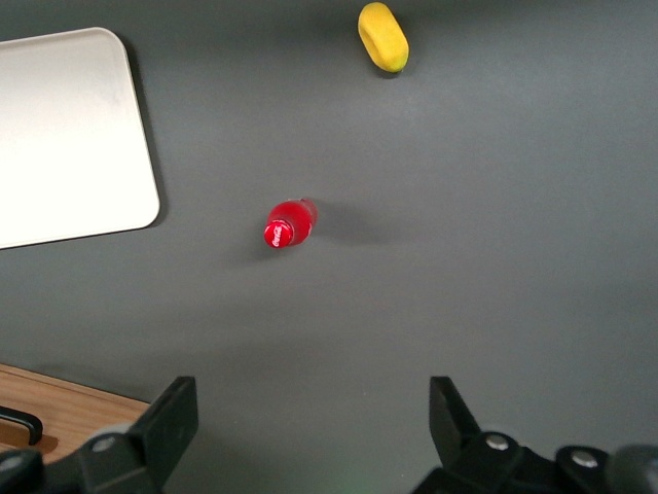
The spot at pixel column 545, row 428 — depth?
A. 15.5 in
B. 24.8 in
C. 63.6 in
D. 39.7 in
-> B
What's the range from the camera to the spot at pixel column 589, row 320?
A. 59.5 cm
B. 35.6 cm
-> A
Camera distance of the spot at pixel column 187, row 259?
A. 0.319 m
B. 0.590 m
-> B
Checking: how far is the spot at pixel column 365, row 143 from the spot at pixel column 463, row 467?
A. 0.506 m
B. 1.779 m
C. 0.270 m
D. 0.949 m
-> A
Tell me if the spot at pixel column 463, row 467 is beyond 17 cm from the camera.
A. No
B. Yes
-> A
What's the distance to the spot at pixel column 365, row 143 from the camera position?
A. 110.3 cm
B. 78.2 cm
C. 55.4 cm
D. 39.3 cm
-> C
